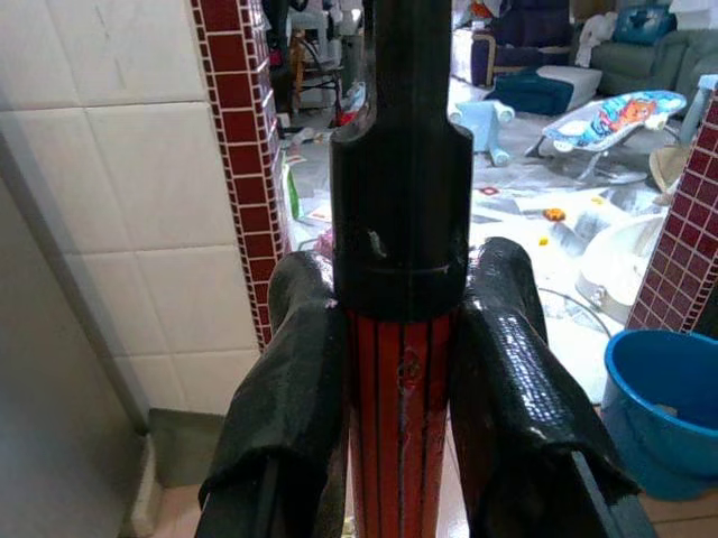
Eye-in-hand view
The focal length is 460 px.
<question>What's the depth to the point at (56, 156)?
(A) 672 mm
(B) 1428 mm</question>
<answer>A</answer>
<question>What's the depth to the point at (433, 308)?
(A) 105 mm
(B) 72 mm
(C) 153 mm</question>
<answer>B</answer>
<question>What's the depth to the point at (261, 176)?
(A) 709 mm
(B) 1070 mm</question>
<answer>A</answer>
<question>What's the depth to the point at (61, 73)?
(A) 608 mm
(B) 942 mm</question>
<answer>A</answer>
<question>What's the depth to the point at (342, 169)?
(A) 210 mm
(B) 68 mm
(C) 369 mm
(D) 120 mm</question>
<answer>B</answer>
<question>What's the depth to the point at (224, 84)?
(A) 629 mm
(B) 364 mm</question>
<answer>A</answer>
